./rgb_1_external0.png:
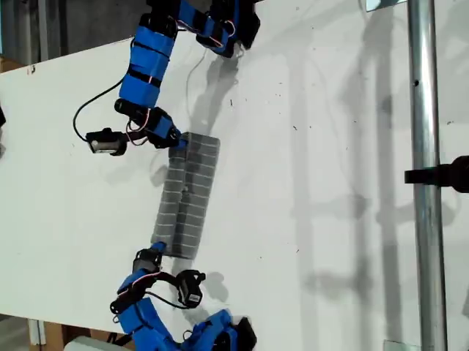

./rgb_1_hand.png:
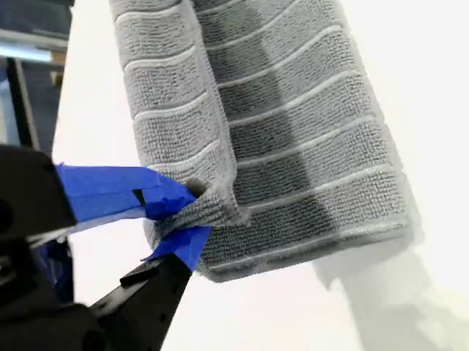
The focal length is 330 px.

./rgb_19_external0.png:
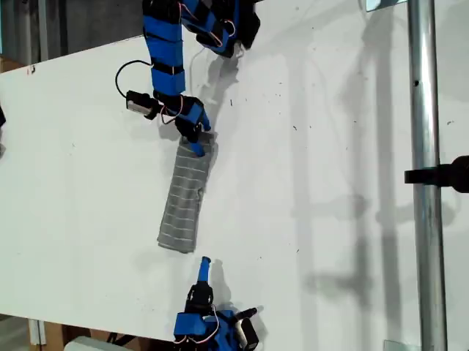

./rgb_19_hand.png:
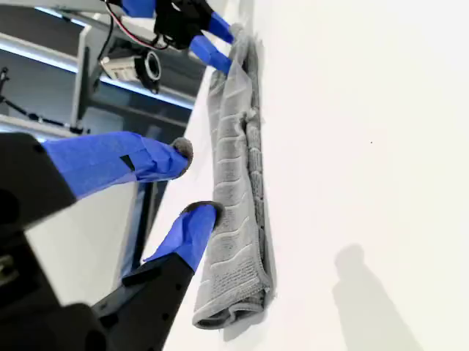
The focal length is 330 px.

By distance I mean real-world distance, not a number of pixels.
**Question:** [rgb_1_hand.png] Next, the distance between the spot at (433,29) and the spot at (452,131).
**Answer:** Approximately 4.6 cm.

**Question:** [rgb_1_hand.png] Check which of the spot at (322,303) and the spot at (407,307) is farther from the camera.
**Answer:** The spot at (322,303) is farther.

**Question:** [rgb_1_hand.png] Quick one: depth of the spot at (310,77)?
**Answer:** Roughly 16.6 cm.

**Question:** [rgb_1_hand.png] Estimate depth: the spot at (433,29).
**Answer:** The camera is 14.6 cm from the spot at (433,29).

